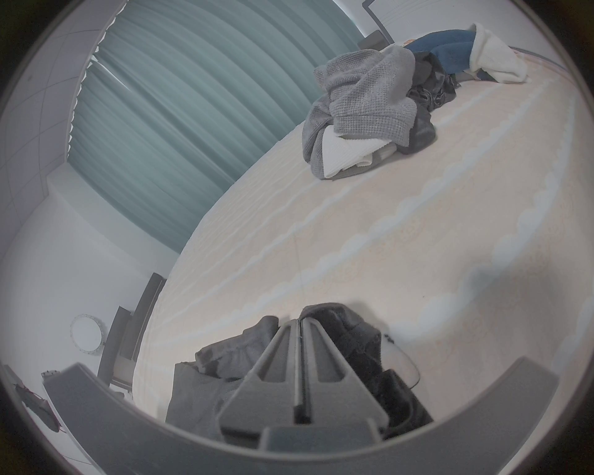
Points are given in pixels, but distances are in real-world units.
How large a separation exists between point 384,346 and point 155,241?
283.3cm

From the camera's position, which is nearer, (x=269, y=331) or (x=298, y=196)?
(x=269, y=331)

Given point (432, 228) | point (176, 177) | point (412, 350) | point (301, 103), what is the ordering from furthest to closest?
point (176, 177)
point (301, 103)
point (432, 228)
point (412, 350)

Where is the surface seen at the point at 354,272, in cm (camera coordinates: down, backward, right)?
(2.7, -11.9, 4.5)

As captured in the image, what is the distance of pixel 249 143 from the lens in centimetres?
124.0

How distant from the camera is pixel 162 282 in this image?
5.905 feet

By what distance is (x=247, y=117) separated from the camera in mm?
1090

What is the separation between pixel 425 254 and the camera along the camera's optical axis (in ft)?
0.290

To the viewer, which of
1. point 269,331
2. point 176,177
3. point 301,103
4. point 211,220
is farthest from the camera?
point 176,177

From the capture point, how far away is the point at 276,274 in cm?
18.0

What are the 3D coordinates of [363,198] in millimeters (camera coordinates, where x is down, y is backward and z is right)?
(-41, -158, 69)

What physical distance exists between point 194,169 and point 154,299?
5.820 ft

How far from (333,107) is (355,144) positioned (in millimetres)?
51

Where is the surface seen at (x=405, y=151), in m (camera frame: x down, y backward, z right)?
(-0.096, -0.144, 0.120)

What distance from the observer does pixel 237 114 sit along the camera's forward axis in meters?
1.063

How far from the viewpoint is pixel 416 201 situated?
11.3cm

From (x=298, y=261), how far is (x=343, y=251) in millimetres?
52

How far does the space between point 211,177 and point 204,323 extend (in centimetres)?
157.3

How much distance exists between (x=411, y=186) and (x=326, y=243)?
98 millimetres

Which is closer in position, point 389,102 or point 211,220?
point 389,102

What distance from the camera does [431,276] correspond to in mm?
79

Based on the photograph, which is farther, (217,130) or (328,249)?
(217,130)

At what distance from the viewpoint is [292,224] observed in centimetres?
21.9
